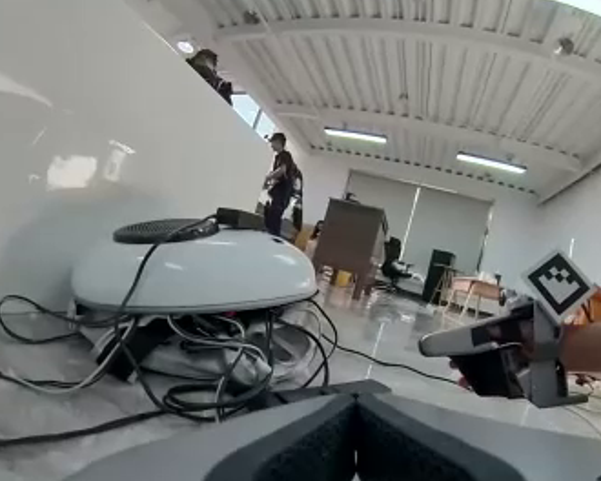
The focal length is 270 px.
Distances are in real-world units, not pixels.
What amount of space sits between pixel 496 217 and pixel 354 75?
374.0 cm

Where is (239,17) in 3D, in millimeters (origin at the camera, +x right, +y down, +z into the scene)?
(-885, -2907, 3133)

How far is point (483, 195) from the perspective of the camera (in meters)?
4.726

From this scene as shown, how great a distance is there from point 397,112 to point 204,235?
4.631 meters

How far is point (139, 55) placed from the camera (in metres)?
0.458

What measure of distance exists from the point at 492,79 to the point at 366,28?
1645 mm

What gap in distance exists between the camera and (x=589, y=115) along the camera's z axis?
220.8 centimetres

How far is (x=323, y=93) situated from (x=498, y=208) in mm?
3962

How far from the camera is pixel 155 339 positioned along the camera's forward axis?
0.349 meters

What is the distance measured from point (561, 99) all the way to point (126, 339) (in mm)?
4311

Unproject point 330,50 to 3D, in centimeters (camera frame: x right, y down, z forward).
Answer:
(32.1, -254.0, 329.8)

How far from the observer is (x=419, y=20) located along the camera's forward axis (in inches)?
91.18

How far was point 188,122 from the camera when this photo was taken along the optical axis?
63.0 centimetres

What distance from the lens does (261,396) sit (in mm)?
354

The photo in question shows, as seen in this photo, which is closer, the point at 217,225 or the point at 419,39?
the point at 217,225

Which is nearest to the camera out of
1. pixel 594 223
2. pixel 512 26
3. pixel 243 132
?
pixel 243 132

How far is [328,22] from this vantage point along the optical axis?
8.937 ft

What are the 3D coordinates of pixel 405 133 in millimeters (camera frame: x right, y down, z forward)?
(1843, -1974, 4621)

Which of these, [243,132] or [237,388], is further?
[243,132]

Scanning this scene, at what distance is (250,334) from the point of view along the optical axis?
1.397 feet

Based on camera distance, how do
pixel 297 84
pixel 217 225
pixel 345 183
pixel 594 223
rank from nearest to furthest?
1. pixel 217 225
2. pixel 594 223
3. pixel 297 84
4. pixel 345 183

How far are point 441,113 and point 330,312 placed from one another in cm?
395.9

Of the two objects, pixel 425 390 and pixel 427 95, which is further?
pixel 427 95
